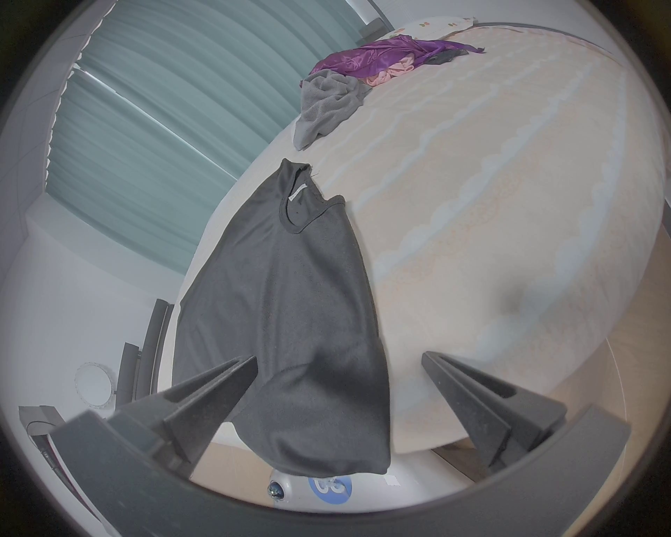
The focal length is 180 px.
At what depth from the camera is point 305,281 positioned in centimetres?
16.1

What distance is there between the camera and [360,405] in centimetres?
8.7

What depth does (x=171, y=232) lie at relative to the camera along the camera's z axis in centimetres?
161.2

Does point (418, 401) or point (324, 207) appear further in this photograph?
point (324, 207)

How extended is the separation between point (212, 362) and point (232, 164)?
1676 millimetres

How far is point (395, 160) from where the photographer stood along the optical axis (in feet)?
0.538

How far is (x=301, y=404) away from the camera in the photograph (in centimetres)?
10.7

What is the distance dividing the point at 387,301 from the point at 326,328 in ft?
0.149

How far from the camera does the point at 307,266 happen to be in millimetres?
169

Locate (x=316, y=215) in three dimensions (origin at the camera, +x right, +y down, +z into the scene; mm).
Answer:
(-21, -58, 196)

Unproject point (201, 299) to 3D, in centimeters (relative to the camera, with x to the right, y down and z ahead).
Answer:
(-32.8, 7.6, 37.7)

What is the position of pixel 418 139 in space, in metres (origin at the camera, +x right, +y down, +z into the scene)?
(0.087, -0.135, 0.155)

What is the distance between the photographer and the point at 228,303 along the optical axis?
0.831 feet

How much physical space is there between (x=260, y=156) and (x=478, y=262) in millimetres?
1222

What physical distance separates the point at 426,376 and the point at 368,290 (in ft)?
0.207

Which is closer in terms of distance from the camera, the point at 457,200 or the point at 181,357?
the point at 457,200

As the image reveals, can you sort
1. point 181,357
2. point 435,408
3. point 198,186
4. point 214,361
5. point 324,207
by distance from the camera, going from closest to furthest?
point 435,408
point 324,207
point 214,361
point 181,357
point 198,186

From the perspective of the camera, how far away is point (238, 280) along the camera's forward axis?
260mm

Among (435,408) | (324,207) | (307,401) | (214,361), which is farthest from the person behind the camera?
(214,361)

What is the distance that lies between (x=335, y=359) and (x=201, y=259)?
0.793 metres

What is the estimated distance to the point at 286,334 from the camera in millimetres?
146

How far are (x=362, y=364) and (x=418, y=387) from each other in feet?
0.111

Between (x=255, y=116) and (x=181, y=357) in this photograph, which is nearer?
(x=181, y=357)
